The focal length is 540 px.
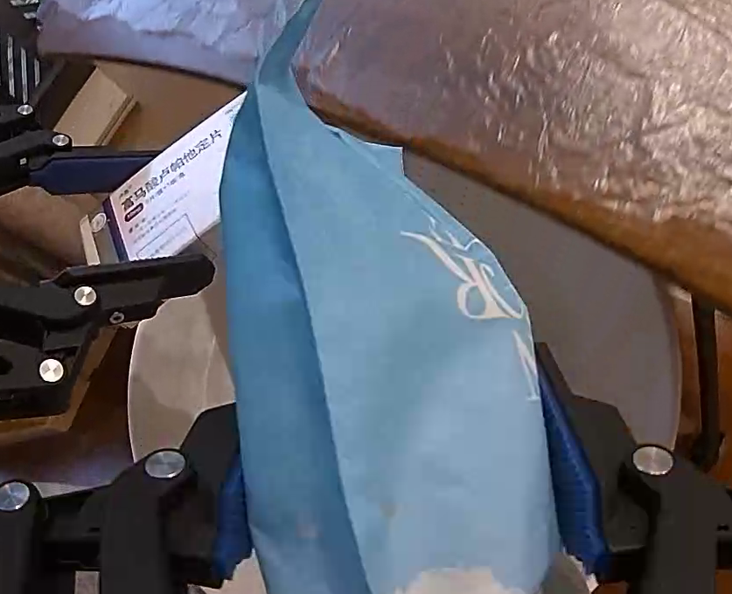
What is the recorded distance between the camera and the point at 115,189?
7.50 inches

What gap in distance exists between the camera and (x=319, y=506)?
8.1 cm

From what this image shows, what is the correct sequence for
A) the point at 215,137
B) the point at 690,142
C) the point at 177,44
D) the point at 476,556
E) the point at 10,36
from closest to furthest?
1. the point at 476,556
2. the point at 690,142
3. the point at 215,137
4. the point at 177,44
5. the point at 10,36

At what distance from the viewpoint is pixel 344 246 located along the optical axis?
3.72 inches

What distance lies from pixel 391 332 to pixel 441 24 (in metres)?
0.16

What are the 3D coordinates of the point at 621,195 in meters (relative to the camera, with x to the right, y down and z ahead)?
(0.078, -0.030, 0.152)

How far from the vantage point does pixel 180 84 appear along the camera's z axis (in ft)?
0.84

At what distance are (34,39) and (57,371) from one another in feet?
4.25

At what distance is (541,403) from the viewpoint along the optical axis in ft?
0.31

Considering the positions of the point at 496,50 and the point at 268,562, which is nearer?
the point at 268,562

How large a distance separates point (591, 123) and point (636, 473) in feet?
0.42

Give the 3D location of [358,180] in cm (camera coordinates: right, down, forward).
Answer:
(-0.2, -2.2, 10.2)

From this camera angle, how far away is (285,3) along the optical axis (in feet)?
0.76

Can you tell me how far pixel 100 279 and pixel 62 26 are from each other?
0.30 metres

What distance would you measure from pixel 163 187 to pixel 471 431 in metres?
0.14

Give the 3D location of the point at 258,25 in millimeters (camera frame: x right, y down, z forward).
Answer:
(-54, -127, 232)

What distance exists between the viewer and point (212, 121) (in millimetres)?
181

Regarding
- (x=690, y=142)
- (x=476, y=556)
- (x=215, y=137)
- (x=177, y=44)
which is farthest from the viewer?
(x=177, y=44)

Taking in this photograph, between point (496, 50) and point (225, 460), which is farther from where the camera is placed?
point (496, 50)

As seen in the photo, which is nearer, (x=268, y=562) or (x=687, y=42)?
(x=268, y=562)

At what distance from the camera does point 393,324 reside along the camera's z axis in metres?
0.09

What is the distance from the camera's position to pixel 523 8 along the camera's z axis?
18.4 cm
